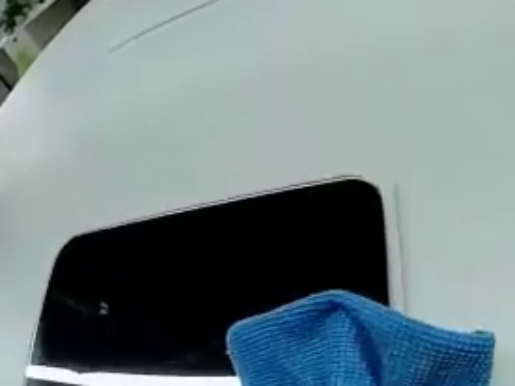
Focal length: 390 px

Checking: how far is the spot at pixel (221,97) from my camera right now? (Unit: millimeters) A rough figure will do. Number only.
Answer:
291
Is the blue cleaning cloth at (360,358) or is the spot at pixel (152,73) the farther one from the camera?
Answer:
spot at pixel (152,73)
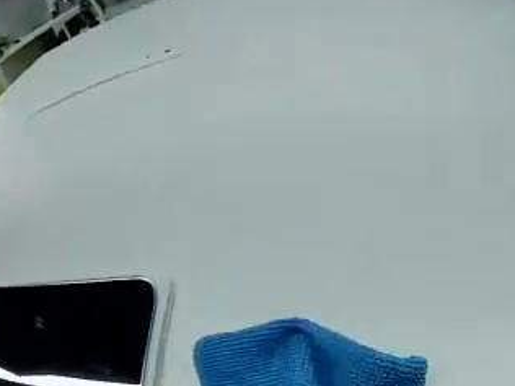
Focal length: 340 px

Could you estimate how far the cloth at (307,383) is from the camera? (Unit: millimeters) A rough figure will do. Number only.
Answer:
100
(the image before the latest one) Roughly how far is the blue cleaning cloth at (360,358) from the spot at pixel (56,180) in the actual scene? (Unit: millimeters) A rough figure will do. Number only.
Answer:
339
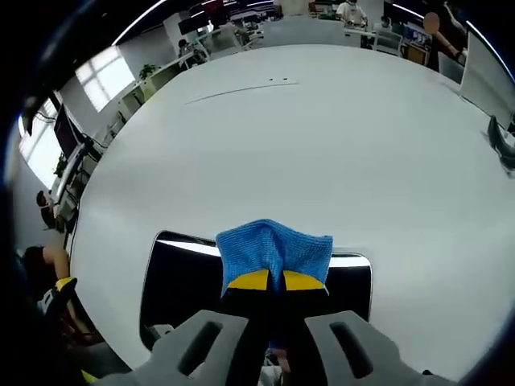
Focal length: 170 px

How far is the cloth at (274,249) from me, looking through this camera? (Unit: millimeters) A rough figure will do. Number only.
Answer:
116
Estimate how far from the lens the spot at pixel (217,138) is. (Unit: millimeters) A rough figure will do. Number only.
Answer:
246
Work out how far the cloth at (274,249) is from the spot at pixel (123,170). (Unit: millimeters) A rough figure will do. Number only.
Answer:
395
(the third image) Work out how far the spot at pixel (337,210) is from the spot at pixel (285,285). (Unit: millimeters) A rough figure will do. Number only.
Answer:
92
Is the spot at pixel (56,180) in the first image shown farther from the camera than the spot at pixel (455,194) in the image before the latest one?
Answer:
yes
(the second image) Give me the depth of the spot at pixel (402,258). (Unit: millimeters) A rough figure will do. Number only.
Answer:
154
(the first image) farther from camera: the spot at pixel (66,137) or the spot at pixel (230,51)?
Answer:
spot at pixel (66,137)
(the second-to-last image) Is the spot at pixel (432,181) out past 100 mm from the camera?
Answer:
yes
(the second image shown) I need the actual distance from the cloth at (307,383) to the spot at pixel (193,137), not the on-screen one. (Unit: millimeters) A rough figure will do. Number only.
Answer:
211
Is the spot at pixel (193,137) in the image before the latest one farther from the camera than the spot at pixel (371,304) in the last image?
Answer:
yes
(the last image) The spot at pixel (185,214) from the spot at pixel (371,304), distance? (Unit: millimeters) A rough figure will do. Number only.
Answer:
214
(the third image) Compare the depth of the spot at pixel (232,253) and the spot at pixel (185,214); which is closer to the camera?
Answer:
spot at pixel (232,253)
